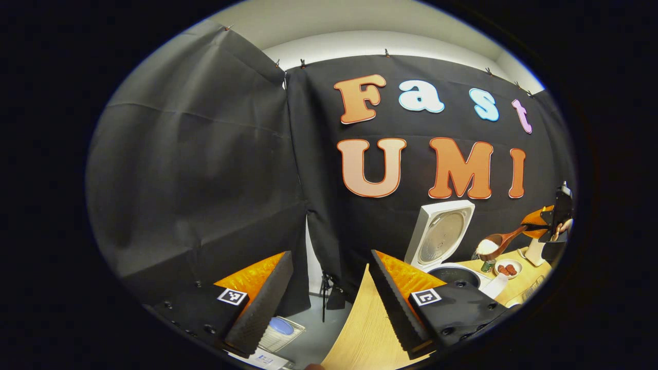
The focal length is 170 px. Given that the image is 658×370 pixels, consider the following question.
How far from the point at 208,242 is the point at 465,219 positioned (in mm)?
759

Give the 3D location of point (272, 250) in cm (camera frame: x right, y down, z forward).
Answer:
(-23.9, 29.9, 60.5)

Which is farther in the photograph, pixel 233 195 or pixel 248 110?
pixel 248 110

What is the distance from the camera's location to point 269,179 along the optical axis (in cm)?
65.5

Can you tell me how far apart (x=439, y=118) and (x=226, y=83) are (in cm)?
92.6

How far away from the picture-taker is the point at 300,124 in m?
0.871

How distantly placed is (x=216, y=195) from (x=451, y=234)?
71.5 cm

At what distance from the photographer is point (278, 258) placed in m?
0.130

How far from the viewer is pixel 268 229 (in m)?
0.599

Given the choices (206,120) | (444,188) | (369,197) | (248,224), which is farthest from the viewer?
(369,197)

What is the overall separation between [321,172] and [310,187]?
111 mm

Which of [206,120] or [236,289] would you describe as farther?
[206,120]

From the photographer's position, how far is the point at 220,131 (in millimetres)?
416

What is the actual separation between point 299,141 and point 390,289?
898 millimetres

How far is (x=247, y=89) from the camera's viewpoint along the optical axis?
52.7cm

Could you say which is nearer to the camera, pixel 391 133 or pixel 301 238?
pixel 391 133

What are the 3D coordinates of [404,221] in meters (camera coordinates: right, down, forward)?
(0.359, 0.193, 0.720)

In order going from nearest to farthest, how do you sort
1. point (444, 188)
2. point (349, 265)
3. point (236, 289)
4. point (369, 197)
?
point (236, 289), point (444, 188), point (369, 197), point (349, 265)

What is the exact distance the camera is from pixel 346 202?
86.8 centimetres

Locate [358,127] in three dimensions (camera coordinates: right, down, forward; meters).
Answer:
(0.140, -0.334, 0.759)

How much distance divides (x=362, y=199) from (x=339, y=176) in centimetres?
18.1

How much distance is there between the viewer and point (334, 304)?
0.930 metres

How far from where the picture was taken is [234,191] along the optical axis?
1.534 feet
